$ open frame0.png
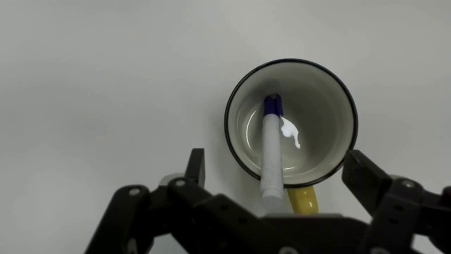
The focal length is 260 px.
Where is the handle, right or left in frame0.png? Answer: right
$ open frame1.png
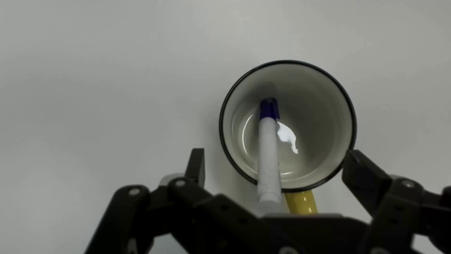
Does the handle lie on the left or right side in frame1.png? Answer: right
